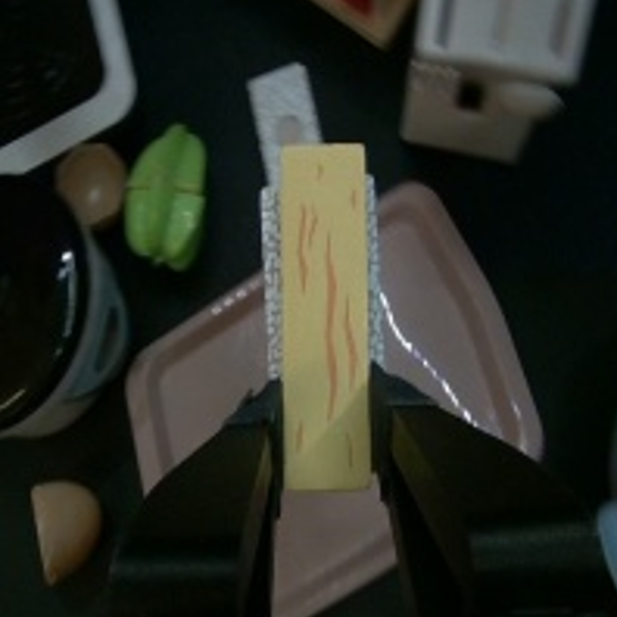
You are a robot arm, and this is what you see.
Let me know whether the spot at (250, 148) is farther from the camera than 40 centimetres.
no
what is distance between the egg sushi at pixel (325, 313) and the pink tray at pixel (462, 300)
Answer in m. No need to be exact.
0.18
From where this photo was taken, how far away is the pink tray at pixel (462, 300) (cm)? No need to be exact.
29
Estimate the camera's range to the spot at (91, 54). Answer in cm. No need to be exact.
32
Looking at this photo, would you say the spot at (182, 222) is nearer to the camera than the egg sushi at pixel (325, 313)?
no
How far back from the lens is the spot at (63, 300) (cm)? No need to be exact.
25
